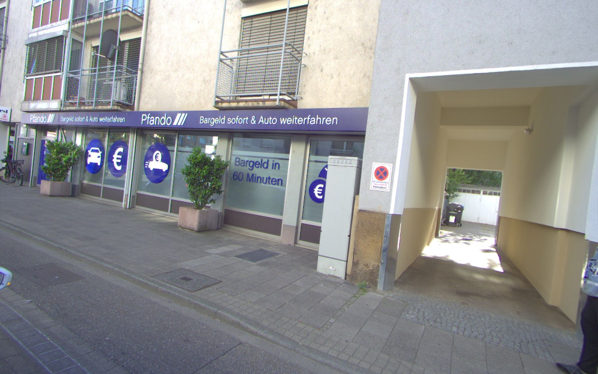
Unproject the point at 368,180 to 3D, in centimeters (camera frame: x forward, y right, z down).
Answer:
(471, 105, -22)

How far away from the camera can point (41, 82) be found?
11.5 meters

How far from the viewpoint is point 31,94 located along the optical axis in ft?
38.9

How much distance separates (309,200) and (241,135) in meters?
2.77

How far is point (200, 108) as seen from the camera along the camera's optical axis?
8413 mm

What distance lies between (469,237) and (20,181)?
2006 centimetres

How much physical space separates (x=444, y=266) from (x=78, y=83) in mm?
12461

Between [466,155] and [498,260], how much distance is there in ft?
18.7

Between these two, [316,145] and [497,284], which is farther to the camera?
[316,145]

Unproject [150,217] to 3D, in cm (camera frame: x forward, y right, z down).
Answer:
(859, -418, 60)

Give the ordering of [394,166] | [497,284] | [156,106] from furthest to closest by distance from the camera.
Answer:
[156,106], [497,284], [394,166]

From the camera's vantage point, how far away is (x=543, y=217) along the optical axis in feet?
19.0

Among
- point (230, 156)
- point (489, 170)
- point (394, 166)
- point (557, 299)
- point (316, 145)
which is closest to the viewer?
point (394, 166)

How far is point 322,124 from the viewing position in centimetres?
613

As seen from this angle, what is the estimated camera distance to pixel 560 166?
504 centimetres

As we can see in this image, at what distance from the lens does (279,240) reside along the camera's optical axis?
7.17 metres

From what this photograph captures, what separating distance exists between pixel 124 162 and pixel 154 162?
149cm

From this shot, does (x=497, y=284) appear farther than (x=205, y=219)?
No

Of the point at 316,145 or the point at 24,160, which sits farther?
the point at 24,160

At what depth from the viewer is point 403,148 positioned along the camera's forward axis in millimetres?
4517

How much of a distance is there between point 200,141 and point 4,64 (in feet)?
37.8

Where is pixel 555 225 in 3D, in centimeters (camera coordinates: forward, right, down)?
(494, 409, 47)

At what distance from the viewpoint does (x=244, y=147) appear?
8440mm
